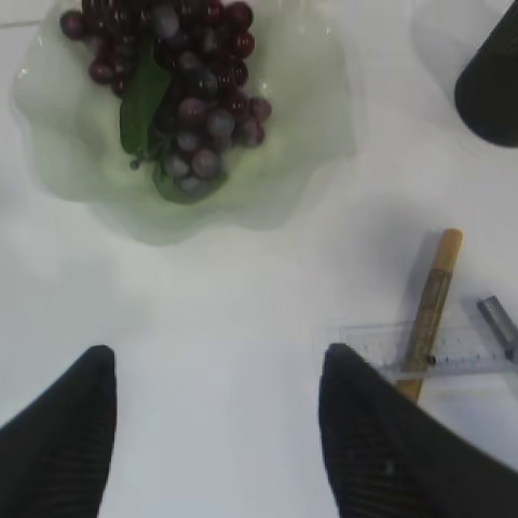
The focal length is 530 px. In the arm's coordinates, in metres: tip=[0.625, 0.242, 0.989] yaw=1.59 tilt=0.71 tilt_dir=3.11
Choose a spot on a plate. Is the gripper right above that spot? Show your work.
Plate: at (295, 162)
Going straight down, the gripper lands at: (196, 413)
Offset right in the picture ≈ 0.065 m
Offset up in the picture ≈ 0.167 m
Picture right, in the arm's axes = (cos(yaw), sin(yaw)) = (cos(1.59), sin(1.59)) = (-0.019, 1.000)
Picture up, in the arm's axes = (-sin(yaw), cos(yaw)) = (-1.000, -0.019)
Move = offset right * picture right + offset up * picture up = 0.065 * (-0.019, 1.000) + 0.167 * (-1.000, -0.019) = (-0.168, 0.062) m
Goal = tip + move = (0.625, 0.242) + (-0.168, 0.062) = (0.457, 0.304) m
Distance to move = sqrt((-0.168)^2 + 0.062^2) = 0.179 m
Lined up (within 0.02 m)? 0.179 >= 0.02, so no
